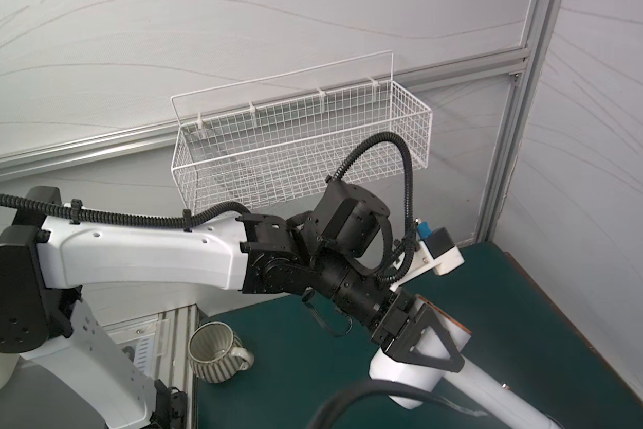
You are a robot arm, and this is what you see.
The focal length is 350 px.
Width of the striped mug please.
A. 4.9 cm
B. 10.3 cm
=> B.
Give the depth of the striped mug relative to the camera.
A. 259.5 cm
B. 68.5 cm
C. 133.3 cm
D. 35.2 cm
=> B.
